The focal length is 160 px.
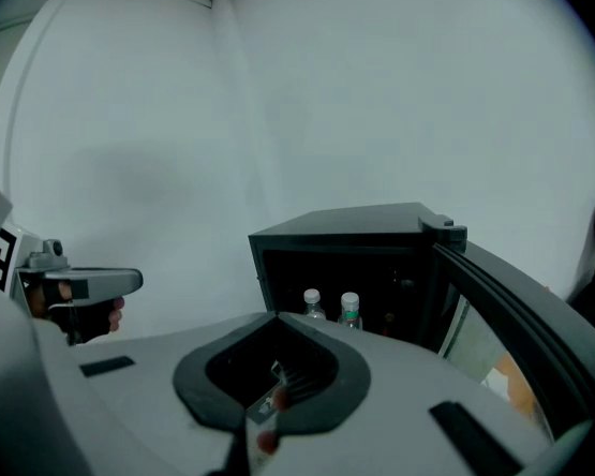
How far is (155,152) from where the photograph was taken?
1.358ft

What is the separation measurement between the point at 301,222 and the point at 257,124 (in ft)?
1.824

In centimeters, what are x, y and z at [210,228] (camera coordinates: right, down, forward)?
(-36.0, -3.8, 61.6)

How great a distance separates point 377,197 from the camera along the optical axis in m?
0.506

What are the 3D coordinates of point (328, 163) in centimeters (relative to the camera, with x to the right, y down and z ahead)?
(11.6, -26.8, 55.4)

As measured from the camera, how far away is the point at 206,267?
597 mm

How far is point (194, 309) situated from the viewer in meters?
0.545

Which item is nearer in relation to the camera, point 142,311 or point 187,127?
point 142,311

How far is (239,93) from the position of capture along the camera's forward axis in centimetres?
58.5

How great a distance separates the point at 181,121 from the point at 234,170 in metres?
0.323

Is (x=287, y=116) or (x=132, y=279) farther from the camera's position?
(x=287, y=116)

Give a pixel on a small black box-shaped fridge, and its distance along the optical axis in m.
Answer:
(355, 229), 0.264 m

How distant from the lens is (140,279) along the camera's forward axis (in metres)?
0.131

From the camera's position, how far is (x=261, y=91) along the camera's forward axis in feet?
1.868

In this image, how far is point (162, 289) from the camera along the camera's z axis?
449 mm

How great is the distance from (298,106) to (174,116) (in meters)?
0.505

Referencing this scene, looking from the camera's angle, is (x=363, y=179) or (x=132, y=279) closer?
(x=132, y=279)

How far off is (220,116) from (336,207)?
702 mm
